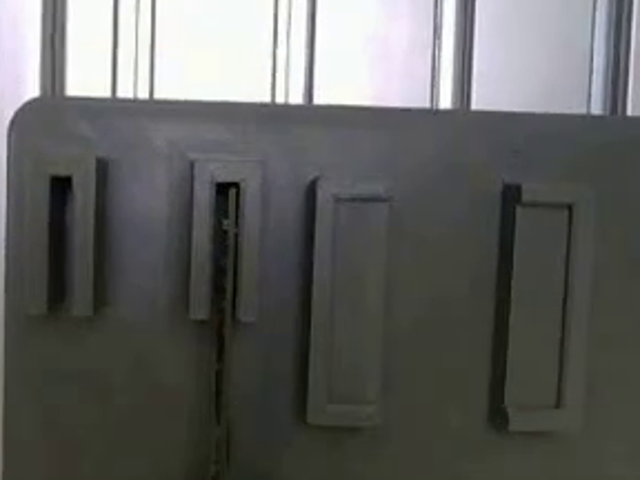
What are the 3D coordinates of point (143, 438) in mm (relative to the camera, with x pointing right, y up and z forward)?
(-43, -49, 208)

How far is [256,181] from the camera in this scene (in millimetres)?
190

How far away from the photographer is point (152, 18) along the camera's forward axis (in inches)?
8.44

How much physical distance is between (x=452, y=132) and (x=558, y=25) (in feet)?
0.132

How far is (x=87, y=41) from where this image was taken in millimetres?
212

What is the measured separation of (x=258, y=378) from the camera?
212mm

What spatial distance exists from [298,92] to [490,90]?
4.8 centimetres

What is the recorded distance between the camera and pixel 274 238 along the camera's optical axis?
0.211 metres

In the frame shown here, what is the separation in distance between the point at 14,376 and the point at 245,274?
6.4 cm

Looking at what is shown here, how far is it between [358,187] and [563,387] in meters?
0.068

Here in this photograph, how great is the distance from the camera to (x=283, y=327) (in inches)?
8.37

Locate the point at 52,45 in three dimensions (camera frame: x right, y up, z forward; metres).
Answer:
(-0.066, 0.048, 0.211)

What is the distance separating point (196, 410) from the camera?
21.0 cm

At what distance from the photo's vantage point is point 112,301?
0.675 feet

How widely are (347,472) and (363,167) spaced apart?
7.4 centimetres

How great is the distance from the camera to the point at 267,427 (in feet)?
0.700

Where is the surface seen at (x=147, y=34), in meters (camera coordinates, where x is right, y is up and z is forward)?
(-0.043, 0.051, 0.215)

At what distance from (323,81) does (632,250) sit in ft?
0.282
